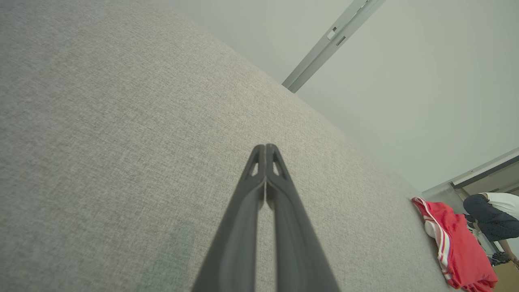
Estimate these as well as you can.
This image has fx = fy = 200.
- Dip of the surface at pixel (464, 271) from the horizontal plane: 14°
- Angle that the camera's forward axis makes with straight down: 50°
